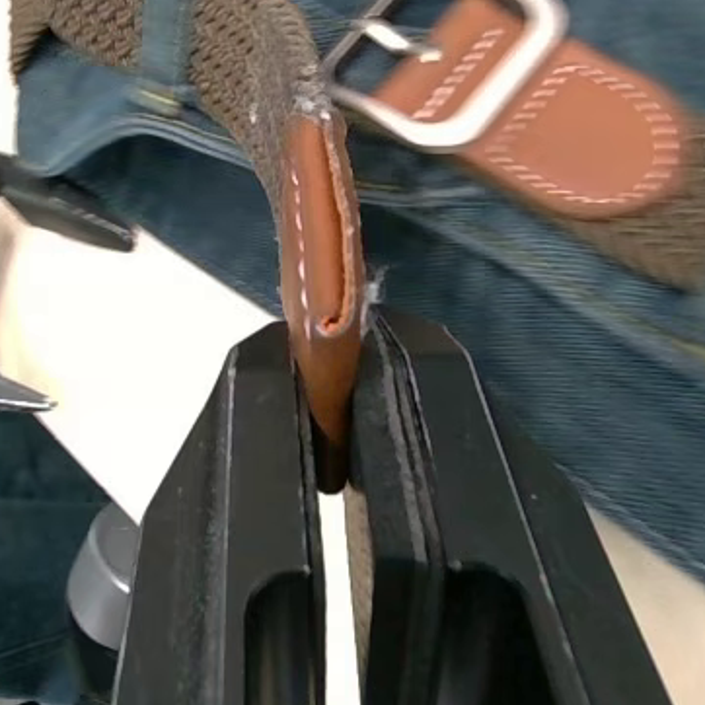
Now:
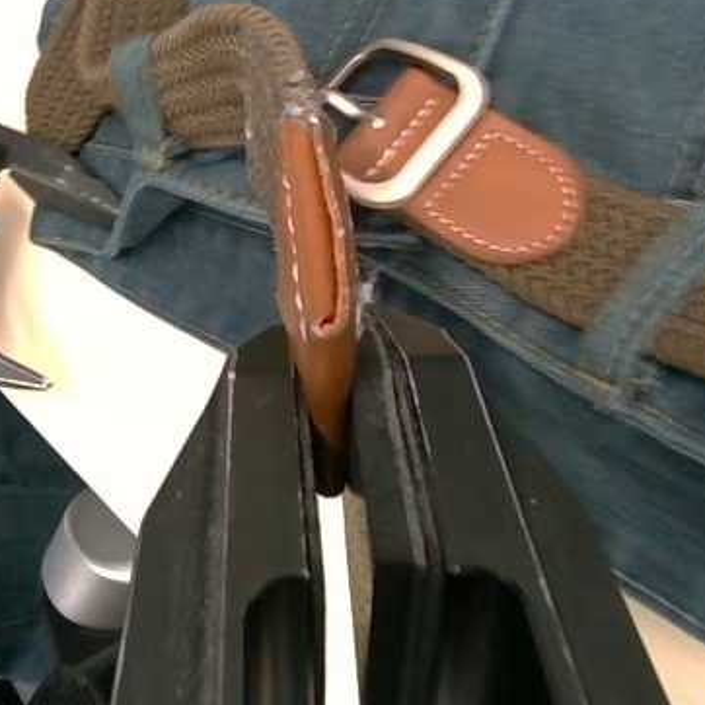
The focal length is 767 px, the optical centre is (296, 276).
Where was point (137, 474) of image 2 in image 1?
hidden
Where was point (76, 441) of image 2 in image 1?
[95, 447]
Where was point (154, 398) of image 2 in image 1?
[179, 397]
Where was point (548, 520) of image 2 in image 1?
on the gripper
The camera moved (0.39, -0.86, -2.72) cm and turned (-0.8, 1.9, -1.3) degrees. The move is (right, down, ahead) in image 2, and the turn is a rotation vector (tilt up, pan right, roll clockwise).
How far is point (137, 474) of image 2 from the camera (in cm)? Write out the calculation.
In image 1: hidden, so can't triangulate
Depth ≈ 25.2 cm
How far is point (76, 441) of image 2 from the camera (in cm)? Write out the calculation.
In image 1: (95, 447)
Lens distortion: small
Corrected for the turn = (95, 447) rotated by (0.8, -1.9, 1.3) degrees = (64, 432)
Disparity in x = 64 - 76 = -12 px
Pixels from centre = 64 - 296 = -232 px
Depth = (focal length · move right - pixels from centre · move ahead) / disparity = (767 · 0.39 - (-232) · (-2.72)) / (-12) = (299.13 - 631.04) / (-12) = -331.91 / (-12) = 27.7 cm
